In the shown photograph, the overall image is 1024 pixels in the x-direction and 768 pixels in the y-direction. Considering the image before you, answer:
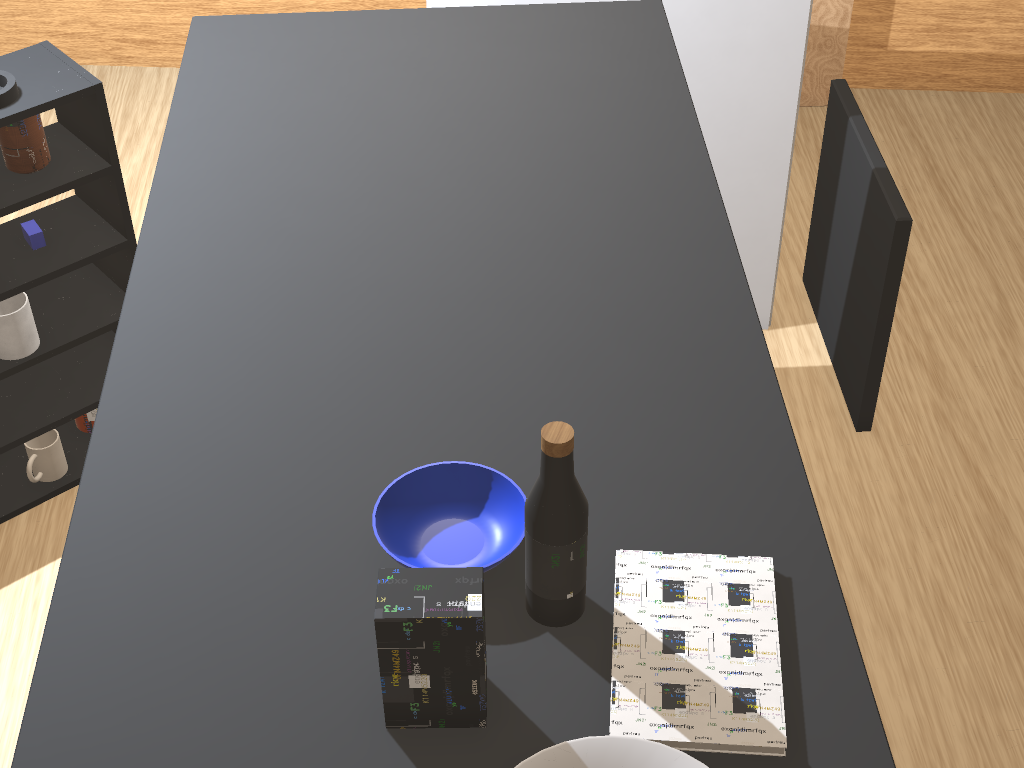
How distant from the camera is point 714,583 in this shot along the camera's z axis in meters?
1.460

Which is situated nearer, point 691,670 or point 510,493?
point 691,670

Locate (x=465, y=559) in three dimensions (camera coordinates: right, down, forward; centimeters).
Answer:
(-4.8, 18.0, 150.1)

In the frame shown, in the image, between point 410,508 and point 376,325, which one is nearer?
point 410,508

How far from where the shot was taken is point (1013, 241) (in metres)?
3.490

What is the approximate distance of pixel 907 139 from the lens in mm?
3852

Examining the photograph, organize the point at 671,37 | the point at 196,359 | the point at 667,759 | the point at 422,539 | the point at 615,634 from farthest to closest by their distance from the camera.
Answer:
the point at 671,37
the point at 196,359
the point at 422,539
the point at 615,634
the point at 667,759

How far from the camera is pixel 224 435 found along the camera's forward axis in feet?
5.435

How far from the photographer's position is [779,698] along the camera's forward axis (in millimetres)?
1351

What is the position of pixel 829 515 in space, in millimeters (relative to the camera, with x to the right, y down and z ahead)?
(608, 252, 2800)

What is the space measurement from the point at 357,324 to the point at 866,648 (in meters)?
1.222

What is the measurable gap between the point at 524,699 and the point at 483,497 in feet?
0.841

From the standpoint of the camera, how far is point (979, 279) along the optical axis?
11.073 ft

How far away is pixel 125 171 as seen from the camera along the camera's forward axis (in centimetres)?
377.4

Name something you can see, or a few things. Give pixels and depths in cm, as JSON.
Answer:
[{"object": "bottle", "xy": [556, 534], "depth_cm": 135.2}, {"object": "bowl", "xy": [450, 516], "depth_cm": 154.8}]

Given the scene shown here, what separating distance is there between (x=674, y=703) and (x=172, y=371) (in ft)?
2.457

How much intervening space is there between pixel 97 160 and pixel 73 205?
21.0 centimetres

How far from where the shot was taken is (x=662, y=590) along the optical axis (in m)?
1.454
